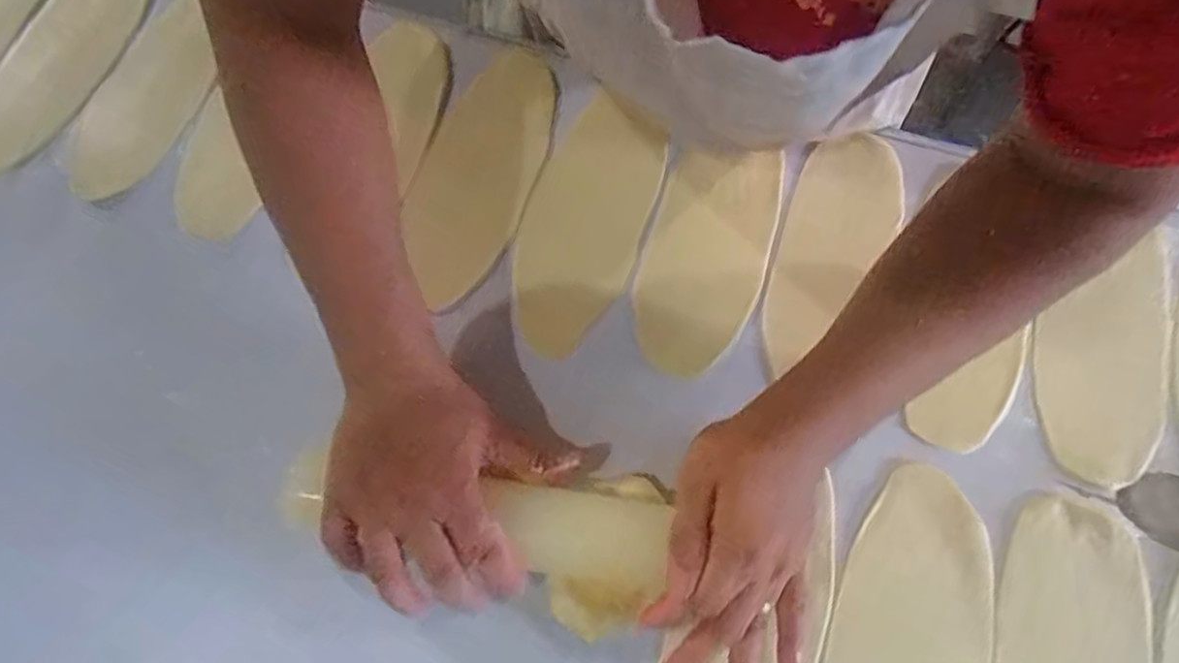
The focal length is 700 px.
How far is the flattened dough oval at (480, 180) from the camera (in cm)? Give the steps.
Edge pixels: (543, 57), (427, 304)
Real size ≈ 21.4 cm
Size in pixels = √((543 − 427)² + (304 − 57)²) = 273 px
Depth = focal length × real size ÷ size in pixels = 700 × 21.4 ÷ 273 = 54.9 cm
